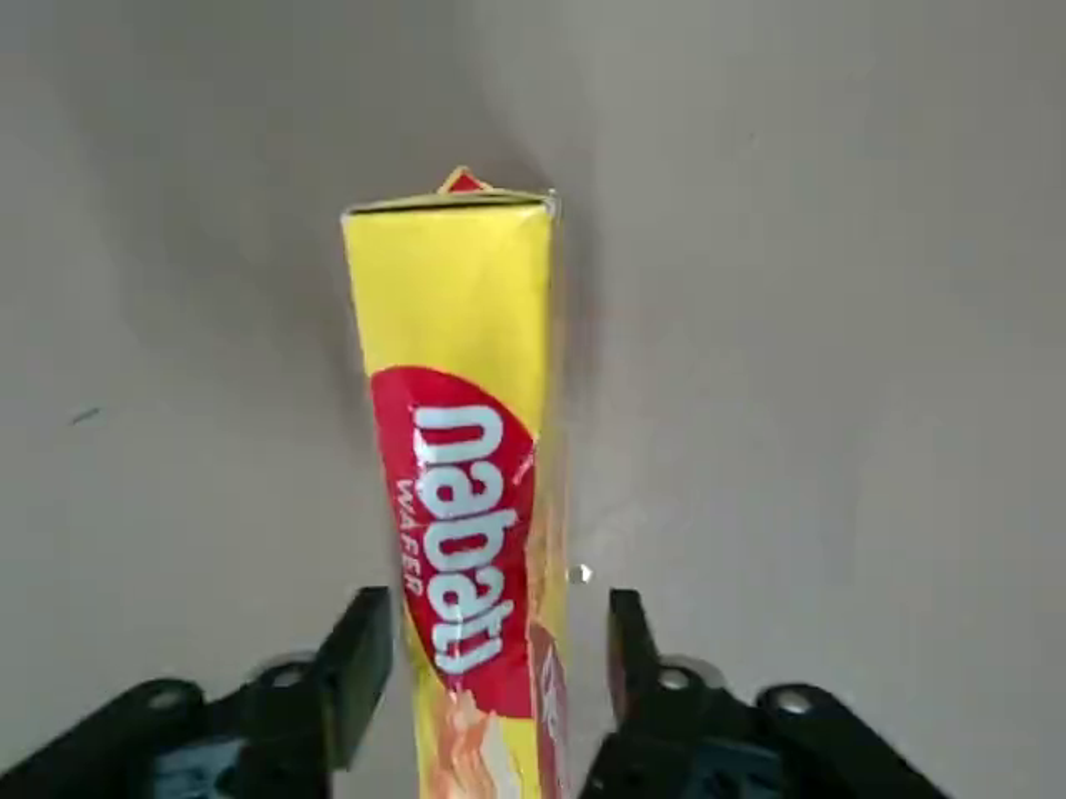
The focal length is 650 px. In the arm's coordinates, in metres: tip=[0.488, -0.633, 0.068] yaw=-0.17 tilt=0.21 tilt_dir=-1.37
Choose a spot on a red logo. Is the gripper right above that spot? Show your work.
Red logo: at (457, 450)
Spot straight below the gripper: (501, 618)
Gap right in the picture ≈ -0.007 m
Gap up in the picture ≈ 0.054 m
Picture right, in the arm's axes = (cos(yaw), sin(yaw)) = (cos(-0.17), sin(-0.17)) = (0.986, -0.169)
Picture up, in the arm's axes = (-sin(yaw), cos(yaw)) = (0.169, 0.986)
Move = gap right · picture right + gap up · picture up = -0.007 · (0.986, -0.169) + 0.054 · (0.169, 0.986) = (0.002, 0.054) m
Goal = tip + move = (0.488, -0.633) + (0.002, 0.054) = (0.490, -0.579) m
Distance to move = √(0.002² + 0.054²) = 0.054 m
Lined up (within 0.02 m)? 0.054 ≥ 0.02, so no
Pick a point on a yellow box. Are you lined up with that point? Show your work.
Yellow box: at (450, 267)
Spot straight below the gripper: (501, 618)
Gap right in the picture ≈ -0.007 m
Gap up in the picture ≈ 0.086 m
Picture right, in the arm's axes = (cos(yaw), sin(yaw)) = (cos(-0.17), sin(-0.17)) = (0.986, -0.169)
Picture up, in the arm's axes = (-sin(yaw), cos(yaw)) = (0.169, 0.986)
Move = gap right · picture right + gap up · picture up = -0.007 · (0.986, -0.169) + 0.086 · (0.169, 0.986) = (0.008, 0.086) m
Goal = tip + move = (0.488, -0.633) + (0.008, 0.086) = (0.496, -0.547) m
Distance to move = √(0.008² + 0.086²) = 0.086 m
Lined up (within 0.02 m)? 0.086 ≥ 0.02, so no
